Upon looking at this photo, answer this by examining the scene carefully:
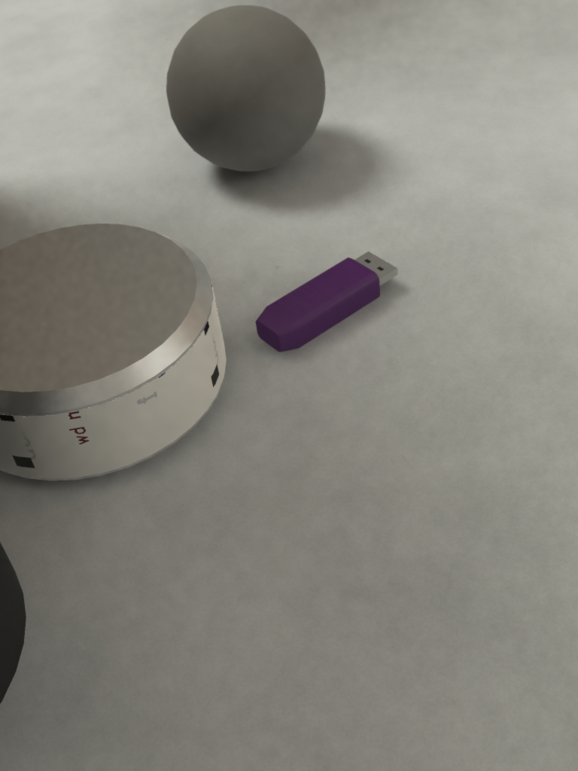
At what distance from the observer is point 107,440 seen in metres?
0.267

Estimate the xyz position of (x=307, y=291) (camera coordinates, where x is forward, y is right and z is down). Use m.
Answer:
(0.316, 0.006, -0.030)

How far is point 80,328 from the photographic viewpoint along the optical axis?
0.901 feet

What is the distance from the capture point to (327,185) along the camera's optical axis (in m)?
0.379

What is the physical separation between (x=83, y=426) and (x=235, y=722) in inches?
3.45

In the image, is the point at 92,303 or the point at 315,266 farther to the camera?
the point at 315,266

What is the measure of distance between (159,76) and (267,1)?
90 mm

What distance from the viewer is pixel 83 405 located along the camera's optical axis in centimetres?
25.7

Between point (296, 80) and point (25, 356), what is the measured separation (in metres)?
0.153

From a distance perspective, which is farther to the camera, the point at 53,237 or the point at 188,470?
the point at 53,237

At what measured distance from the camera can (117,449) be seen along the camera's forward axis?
271mm

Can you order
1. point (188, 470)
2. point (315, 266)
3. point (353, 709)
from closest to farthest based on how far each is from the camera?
1. point (353, 709)
2. point (188, 470)
3. point (315, 266)

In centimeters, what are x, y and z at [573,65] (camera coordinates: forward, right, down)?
(42.8, 12.4, -14.0)

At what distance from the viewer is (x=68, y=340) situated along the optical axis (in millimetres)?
271

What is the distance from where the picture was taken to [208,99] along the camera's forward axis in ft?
1.153

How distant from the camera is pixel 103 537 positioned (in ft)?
0.868

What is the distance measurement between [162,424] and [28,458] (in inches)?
1.49
